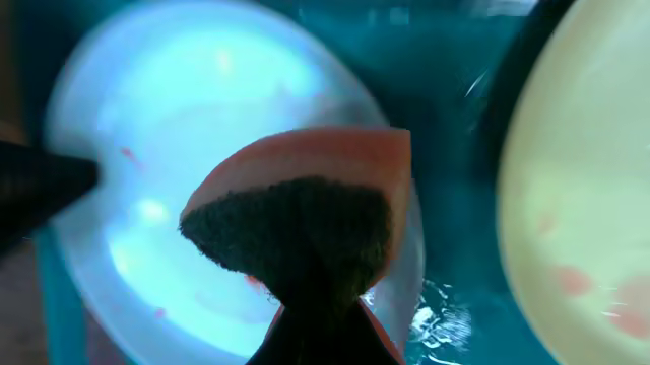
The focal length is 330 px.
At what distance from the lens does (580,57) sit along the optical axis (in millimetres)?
101

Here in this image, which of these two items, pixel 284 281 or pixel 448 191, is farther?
pixel 448 191

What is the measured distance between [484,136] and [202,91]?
11.8 centimetres

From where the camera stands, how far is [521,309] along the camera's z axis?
12.8 cm

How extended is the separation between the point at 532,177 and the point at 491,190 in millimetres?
15

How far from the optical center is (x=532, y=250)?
0.11 meters

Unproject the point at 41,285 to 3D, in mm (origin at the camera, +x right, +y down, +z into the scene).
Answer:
(-186, 69, 216)

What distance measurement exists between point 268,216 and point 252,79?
8.5 centimetres

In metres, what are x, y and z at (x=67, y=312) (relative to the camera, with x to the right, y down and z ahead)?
(-0.170, 0.088, 0.218)

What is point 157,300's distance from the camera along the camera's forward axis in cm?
18.8

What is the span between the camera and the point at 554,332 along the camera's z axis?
11.2cm

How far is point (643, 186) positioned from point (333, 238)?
4.01 inches

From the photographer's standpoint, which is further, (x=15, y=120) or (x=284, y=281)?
(x=15, y=120)

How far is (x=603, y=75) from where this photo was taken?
100mm

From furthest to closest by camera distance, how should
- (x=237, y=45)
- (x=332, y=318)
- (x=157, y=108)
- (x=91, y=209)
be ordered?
(x=91, y=209) > (x=157, y=108) > (x=237, y=45) > (x=332, y=318)

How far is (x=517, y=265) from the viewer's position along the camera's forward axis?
114mm

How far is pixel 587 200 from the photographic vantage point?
0.11 m

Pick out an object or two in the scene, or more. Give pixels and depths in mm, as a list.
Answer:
- sponge (306,207): 70 mm
